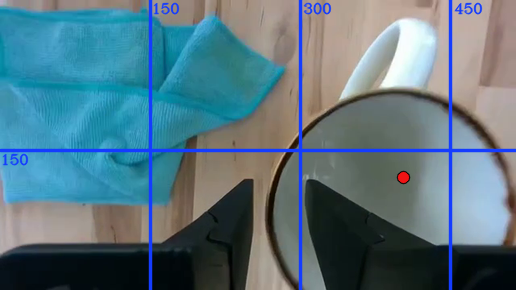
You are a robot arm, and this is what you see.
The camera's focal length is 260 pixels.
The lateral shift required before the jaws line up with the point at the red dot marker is 5.9 centimetres right.
